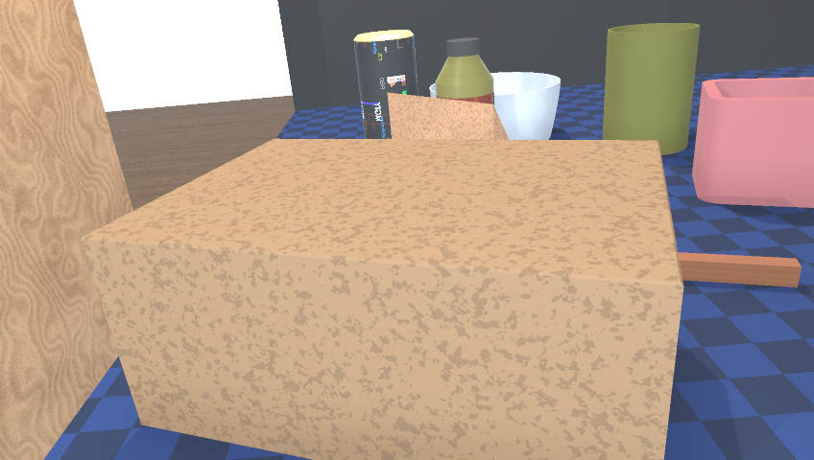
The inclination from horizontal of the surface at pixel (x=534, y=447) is 90°.
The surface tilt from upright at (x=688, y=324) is 90°.
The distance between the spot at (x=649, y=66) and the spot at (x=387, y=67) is 0.26 metres.
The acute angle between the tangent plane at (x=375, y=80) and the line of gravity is 0°.
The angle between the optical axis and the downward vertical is 67°.
